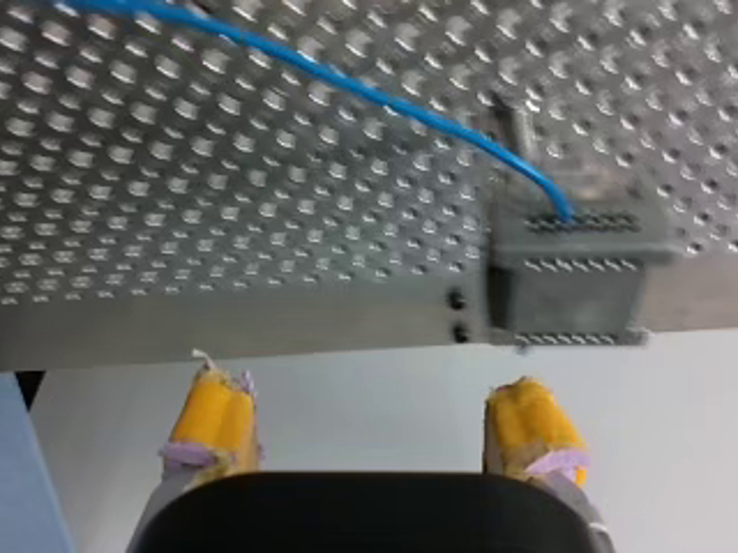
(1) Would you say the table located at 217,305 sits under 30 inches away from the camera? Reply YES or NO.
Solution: YES
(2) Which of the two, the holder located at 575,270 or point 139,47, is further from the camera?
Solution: point 139,47
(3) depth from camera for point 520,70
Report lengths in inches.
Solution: 11.4
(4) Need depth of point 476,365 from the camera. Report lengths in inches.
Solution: 29.7
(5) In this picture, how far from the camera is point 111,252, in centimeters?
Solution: 37.5
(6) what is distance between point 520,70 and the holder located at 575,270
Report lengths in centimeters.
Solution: 13.8
